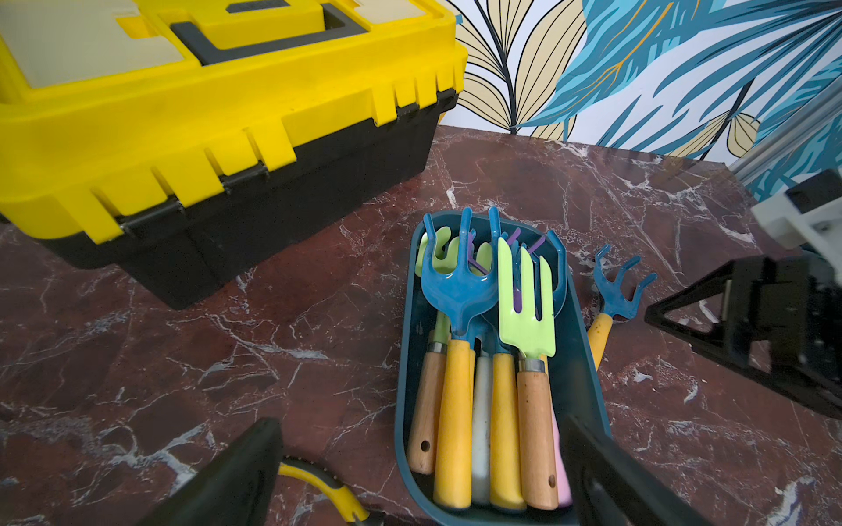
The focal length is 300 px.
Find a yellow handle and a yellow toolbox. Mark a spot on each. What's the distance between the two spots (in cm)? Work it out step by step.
Yellow handle: at (451, 485), depth ≈ 19.7 cm
Yellow toolbox: at (203, 126), depth ≈ 17.6 cm
Offset across the image ≈ 26.2 cm
Depth offset = 19.7 - 17.6 = 2.1 cm
Distance = √(offset across the image² + depth offset²) = √(26.2² + 2.1²) = 26.3 cm
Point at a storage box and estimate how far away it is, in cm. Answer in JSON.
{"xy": [574, 384], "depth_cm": 26.2}
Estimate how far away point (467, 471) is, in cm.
20.4
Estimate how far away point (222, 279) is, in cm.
28.2
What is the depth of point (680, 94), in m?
0.51
